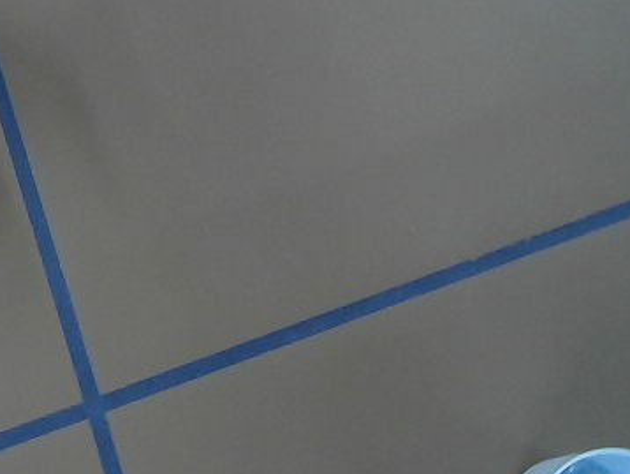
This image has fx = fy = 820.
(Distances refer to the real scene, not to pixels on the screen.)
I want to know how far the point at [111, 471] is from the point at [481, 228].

I get 10.4 inches.

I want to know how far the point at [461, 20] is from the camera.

Close to 21.3 inches.

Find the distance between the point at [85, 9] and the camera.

Its depth is about 20.9 inches.

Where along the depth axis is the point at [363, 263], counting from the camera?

Maybe 19.8 inches.

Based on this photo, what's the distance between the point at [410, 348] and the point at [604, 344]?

That's roughly 4.5 inches.

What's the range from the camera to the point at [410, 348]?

About 19.4 inches from the camera.

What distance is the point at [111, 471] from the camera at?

The point at [111, 471] sits about 18.4 inches away.

